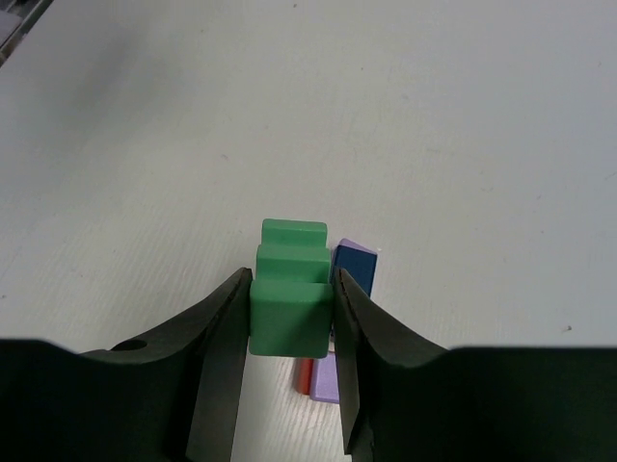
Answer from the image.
Question: The spot at 415,229 vs the spot at 552,40, which is nearer the lens?
Answer: Looking at the spot at 415,229 and the spot at 552,40, what sits nearer the lens is the spot at 415,229.

Question: Compute the depth of the spot at 111,127 in camera coordinates.
Answer: Along the camera's viewing axis, the spot at 111,127 is 314mm out.

Question: what is distance between the spot at 125,40 and the spot at 105,107
Answer: Straight-line distance, the spot at 125,40 to the spot at 105,107: 76mm.

Question: How far does the spot at 269,119 lie from the point of view of this shot?
Answer: The spot at 269,119 is at a depth of 343mm.

Question: How far back from the lens is the spot at 105,107?
Answer: The camera sees the spot at 105,107 at a depth of 319mm.

Question: Quick one: depth of the spot at 125,40?
Answer: From the lens, the spot at 125,40 is about 346mm away.

Question: Could you estimate how far the spot at 371,267 is from the camera?
Answer: The spot at 371,267 has a depth from the camera of 262mm.

Question: So how far is the spot at 111,127 from the spot at 371,267?
Answer: The segment joining the spot at 111,127 and the spot at 371,267 has a length of 243mm.

